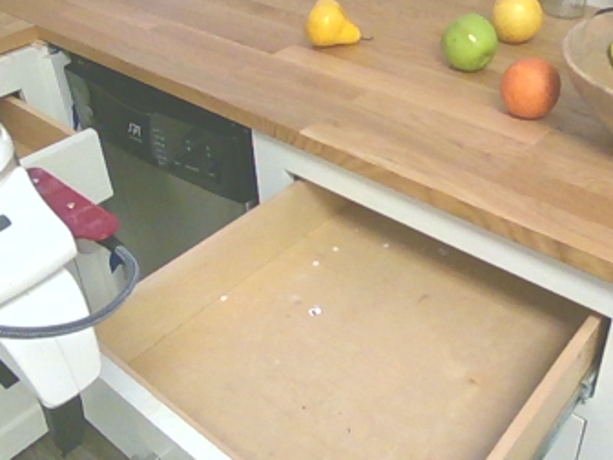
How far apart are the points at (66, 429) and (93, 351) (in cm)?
10.7
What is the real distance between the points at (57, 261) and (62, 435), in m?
0.164
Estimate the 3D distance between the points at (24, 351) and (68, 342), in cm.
2.4
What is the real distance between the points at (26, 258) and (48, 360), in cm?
6.1
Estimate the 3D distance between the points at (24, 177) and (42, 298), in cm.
7.7
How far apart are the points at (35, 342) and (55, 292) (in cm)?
2.8
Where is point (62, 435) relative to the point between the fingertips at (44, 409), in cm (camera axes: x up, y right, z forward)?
-0.2, 3.3, -4.5
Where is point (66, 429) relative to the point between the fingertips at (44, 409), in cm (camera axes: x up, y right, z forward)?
0.2, 3.5, -4.5
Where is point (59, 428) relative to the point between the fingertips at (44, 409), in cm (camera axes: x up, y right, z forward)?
0.6, 3.3, -5.2
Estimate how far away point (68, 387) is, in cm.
40.8
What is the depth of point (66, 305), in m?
0.397
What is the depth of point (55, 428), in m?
0.472
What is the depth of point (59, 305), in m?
0.394
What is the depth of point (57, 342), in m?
0.395
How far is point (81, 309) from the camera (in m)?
0.403
